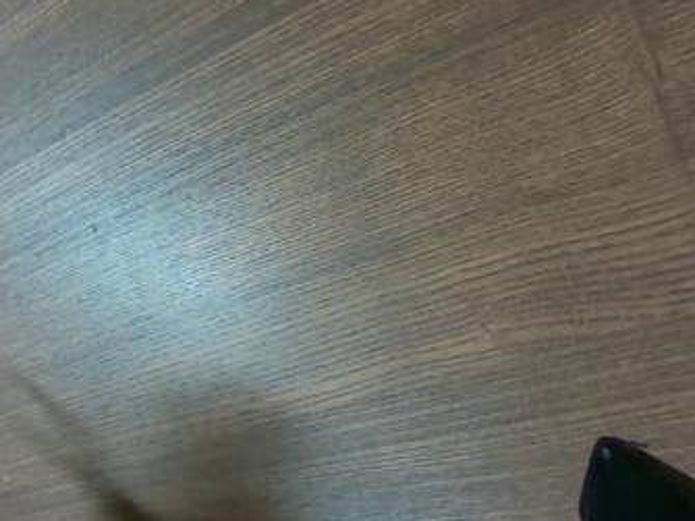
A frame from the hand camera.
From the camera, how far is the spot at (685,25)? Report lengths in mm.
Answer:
Approx. 219 millimeters
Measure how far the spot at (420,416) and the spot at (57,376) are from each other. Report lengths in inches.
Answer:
Approx. 7.1 inches
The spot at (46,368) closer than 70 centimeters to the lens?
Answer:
Yes
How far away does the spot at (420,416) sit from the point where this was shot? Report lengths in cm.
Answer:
Approx. 26.8 centimeters
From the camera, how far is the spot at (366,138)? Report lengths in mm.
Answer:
Approx. 255 millimeters
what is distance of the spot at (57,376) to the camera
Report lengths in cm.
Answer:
Approx. 32.3 centimeters
